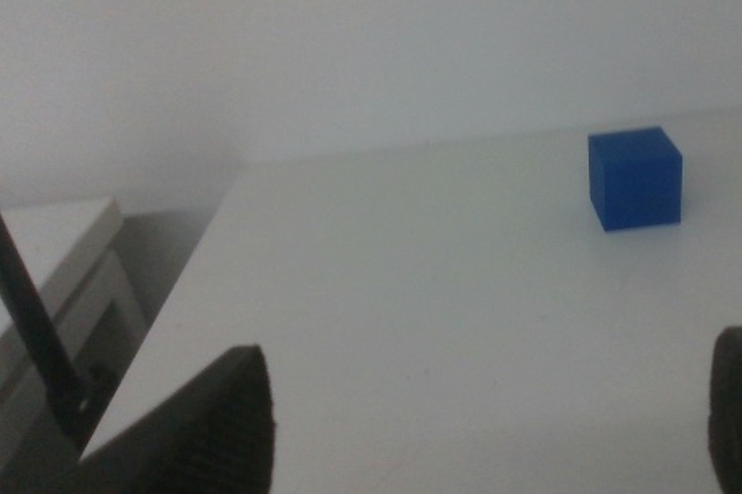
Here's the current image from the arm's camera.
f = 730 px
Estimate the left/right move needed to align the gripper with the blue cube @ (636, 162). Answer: 10.0 cm to the right
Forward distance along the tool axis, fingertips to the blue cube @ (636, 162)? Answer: 33.9 cm
